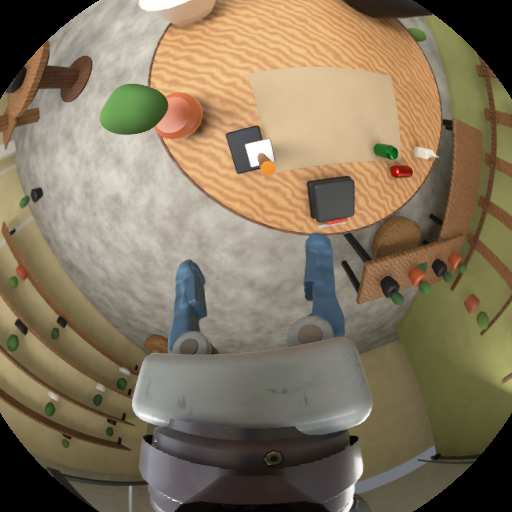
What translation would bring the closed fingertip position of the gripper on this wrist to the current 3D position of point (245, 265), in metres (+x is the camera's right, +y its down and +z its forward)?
(-0.107, 0.098, 1.776)

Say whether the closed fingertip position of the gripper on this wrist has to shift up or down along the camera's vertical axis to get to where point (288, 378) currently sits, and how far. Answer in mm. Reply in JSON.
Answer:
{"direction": "down", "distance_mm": 28}

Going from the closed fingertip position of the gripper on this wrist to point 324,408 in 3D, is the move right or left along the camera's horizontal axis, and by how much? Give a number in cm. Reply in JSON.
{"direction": "right", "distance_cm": 1.9}

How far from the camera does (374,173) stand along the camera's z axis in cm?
59.8

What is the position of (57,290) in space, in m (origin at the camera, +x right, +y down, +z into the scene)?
(-3.445, 0.599, 1.722)

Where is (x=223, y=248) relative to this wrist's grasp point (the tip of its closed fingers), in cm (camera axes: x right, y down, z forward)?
(-31.8, -7.6, 164.6)

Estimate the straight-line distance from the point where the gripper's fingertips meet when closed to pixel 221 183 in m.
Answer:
0.600

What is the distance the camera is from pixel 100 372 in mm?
2068

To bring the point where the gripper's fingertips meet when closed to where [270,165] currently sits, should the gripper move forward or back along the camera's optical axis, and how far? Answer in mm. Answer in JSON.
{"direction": "forward", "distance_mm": 108}

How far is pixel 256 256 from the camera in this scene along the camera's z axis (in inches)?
72.16

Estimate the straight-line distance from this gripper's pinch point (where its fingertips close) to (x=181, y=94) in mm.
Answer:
569

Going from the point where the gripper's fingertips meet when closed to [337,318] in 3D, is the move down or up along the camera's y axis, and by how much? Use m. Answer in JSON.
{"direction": "down", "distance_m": 0.023}

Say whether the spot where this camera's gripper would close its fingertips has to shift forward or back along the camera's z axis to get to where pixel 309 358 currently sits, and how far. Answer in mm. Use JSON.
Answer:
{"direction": "back", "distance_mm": 83}

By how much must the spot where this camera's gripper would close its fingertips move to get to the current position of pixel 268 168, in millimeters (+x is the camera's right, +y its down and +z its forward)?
(21, -125, 111)

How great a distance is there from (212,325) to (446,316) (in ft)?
12.337

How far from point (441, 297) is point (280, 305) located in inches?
104.39

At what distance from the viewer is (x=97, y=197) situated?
52.79 inches

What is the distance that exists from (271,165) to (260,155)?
0.132 m

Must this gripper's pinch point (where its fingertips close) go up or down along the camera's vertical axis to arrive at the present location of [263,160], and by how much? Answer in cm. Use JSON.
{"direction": "up", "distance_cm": 14.5}

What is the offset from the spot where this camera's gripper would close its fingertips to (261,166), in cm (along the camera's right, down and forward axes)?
(1.1, -12.7, 10.9)
